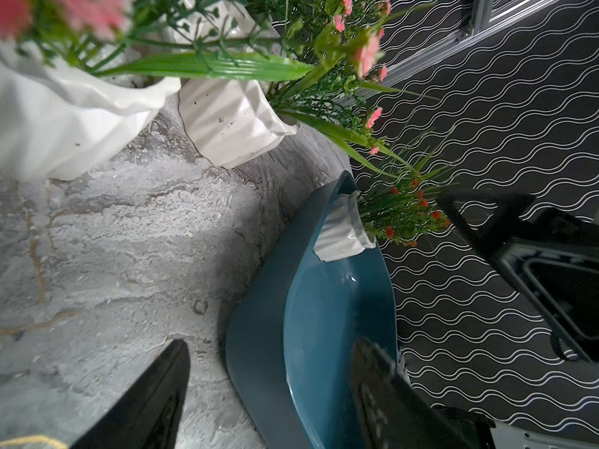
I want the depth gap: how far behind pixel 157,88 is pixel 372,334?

12.2 in

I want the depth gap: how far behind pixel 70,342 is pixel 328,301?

10.9 in

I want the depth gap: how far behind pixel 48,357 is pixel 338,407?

8.2 in

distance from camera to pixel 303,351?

11.7 in

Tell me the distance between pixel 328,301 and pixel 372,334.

3.3 in

